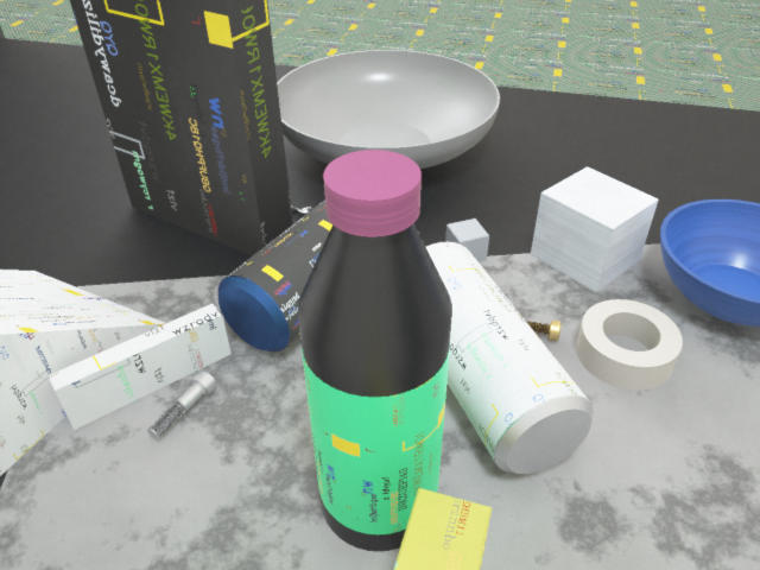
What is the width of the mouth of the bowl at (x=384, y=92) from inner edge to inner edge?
188 millimeters.

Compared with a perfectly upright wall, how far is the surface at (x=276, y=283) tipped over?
61 deg.

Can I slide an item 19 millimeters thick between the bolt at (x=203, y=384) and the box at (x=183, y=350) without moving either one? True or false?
False.

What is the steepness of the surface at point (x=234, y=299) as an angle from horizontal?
90 deg.

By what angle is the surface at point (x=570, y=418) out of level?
90 deg.

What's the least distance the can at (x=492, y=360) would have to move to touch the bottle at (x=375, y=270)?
25 millimeters.

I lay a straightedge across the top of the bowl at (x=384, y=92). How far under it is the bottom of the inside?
47 millimeters.

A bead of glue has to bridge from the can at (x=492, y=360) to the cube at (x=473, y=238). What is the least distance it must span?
32 millimeters.

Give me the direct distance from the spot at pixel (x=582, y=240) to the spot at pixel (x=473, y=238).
70 millimeters.

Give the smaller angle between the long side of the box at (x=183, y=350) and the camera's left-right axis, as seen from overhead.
36 deg.

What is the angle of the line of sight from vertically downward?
50 deg.

